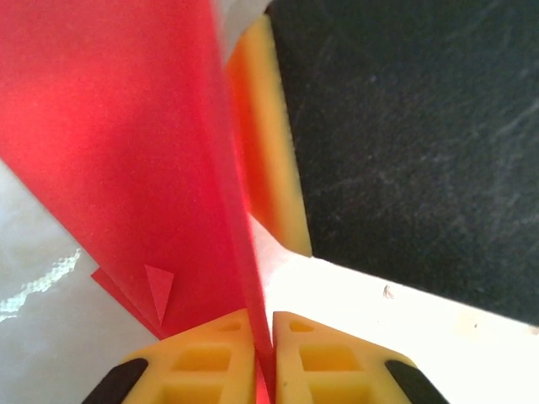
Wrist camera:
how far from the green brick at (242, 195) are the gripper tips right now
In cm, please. not in the image
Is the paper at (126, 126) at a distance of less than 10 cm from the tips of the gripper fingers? yes
